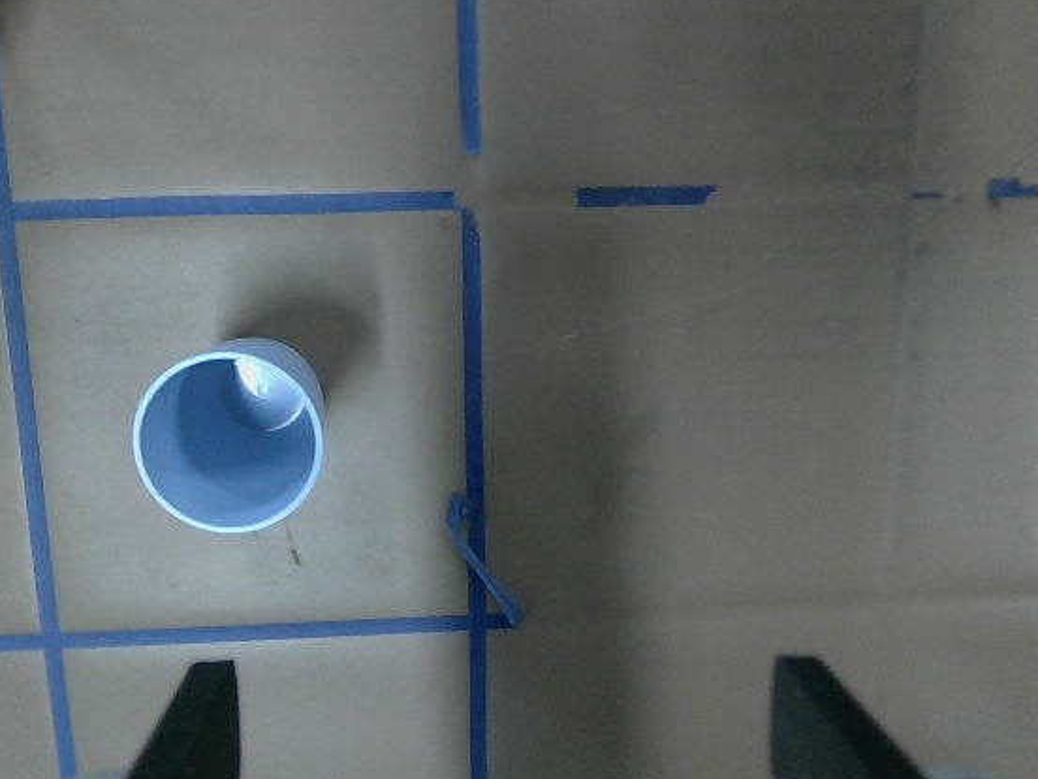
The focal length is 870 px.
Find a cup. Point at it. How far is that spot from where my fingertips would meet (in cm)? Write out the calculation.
Where the fingertips would meet: pixel (508, 666), depth: about 16.0 cm
Cup: pixel (230, 426), depth: about 46.3 cm
Forward = object depth - fingertip depth = 46.3 - 16.0 = 30.3 cm
Right of the fingertips: about -12.6 cm
Down from the fingertips: about -1.7 cm
Total distance = sqrt(forward^2 + right^2 + down^2) = sqrt(30.3^2 + (-12.6)^2 + (-1.7)^2) = 32.9 cm
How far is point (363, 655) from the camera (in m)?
0.502
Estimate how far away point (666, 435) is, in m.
0.484
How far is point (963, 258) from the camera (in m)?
0.472
